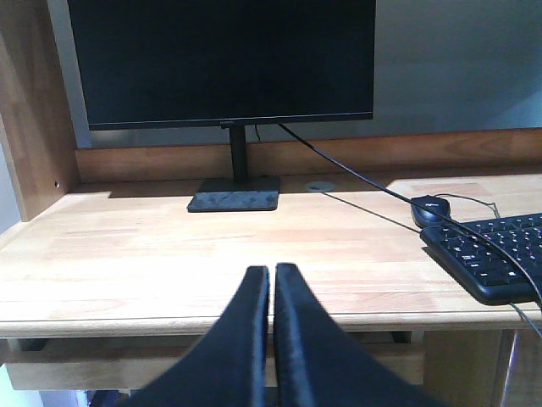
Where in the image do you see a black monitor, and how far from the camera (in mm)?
(222, 59), 753 millimetres
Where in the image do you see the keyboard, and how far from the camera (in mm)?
(491, 255), 538 millimetres
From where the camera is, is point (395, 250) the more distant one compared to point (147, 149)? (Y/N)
N
